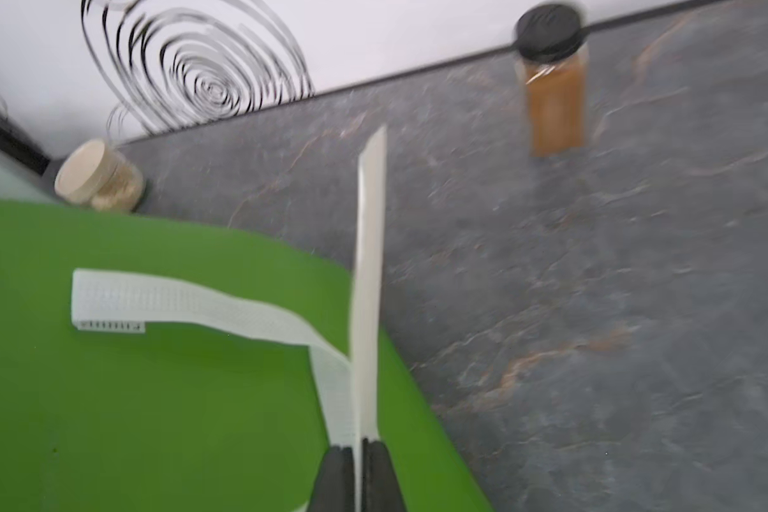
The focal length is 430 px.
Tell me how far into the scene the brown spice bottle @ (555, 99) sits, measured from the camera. 30.2 cm
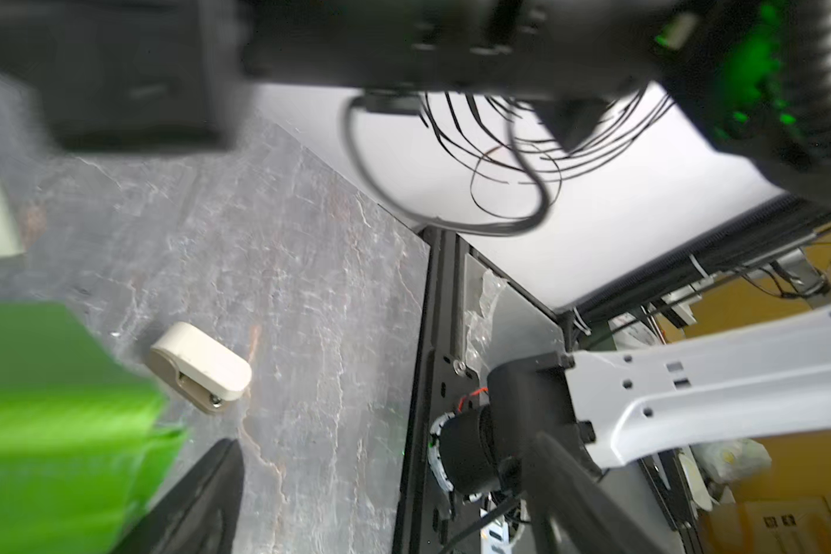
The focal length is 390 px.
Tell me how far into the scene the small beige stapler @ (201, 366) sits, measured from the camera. 25.5 cm
